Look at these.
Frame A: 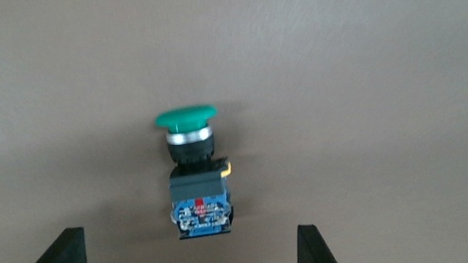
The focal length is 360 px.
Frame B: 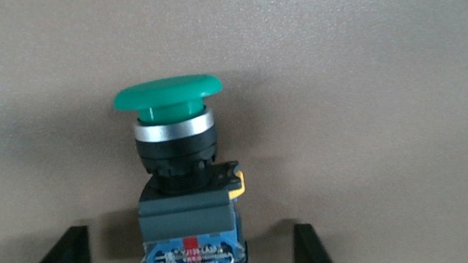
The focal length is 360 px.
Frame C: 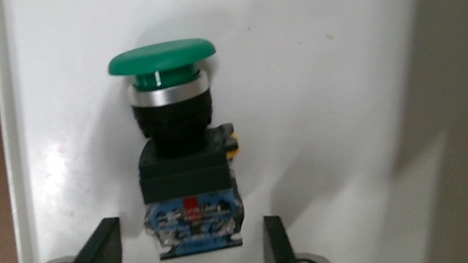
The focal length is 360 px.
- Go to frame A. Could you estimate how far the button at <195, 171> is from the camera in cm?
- 22.0 centimetres.
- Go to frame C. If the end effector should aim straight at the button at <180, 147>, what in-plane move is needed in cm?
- 0.2 centimetres left, 4.8 centimetres up.
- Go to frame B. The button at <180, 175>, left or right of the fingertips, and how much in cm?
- 0.2 centimetres left.
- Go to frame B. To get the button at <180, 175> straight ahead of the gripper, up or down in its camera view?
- Up.
